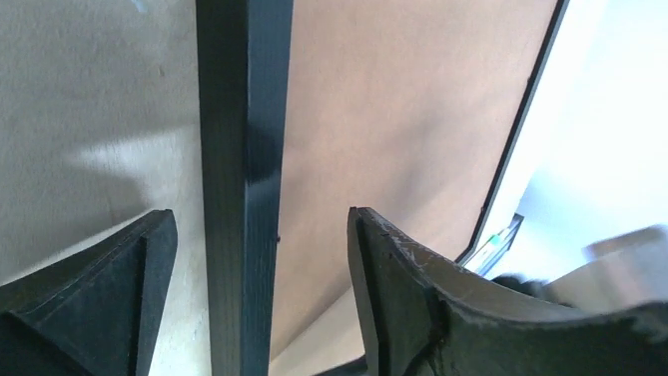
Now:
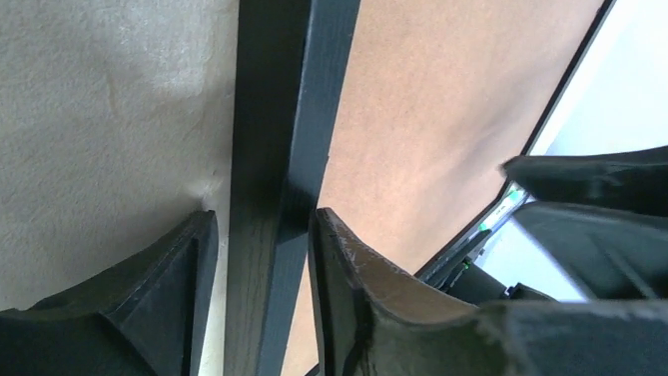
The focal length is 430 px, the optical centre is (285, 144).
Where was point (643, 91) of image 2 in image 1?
[601, 135]
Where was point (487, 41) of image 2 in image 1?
[425, 119]
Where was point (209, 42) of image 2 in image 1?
[180, 165]
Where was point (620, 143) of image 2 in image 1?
[588, 183]
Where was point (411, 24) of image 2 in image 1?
[348, 121]
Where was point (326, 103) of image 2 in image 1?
[269, 202]
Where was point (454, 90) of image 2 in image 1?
[401, 161]
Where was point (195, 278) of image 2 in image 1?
on the gripper
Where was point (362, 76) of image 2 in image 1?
[309, 166]
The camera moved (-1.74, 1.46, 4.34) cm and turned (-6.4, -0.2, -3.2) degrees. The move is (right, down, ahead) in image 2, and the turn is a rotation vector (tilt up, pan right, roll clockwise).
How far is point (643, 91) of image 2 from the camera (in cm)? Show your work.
Match in image 1: (601, 135)
Lens distortion: small
With the camera's turn undone = (601, 135) rotated by (6.4, 0.2, 3.2) degrees = (607, 105)
Disparity in x = 607 - 643 = -36 px
Pixels from centre = 607 - 285 = 322 px
Depth = (focal length * move right - pixels from centre * move ahead) / disparity = (430 * (-1.74) - 322 * 4.34) / (-36) = (-748.2 - 1397.48) / (-36) = -2145.68 / (-36) = 59.6 cm
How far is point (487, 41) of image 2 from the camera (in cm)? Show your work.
Match in image 1: (425, 119)
Lens distortion: small
With the camera's turn undone = (425, 119) rotated by (6.4, 0.2, 3.2) degrees = (431, 78)
Disparity in x = 431 - 487 = -56 px
Pixels from centre = 431 - 285 = 146 px
Depth = (focal length * move right - pixels from centre * move ahead) / disparity = (430 * (-1.74) - 146 * 4.34) / (-56) = (-748.2 - 633.64) / (-56) = -1381.84 / (-56) = 24.7 cm
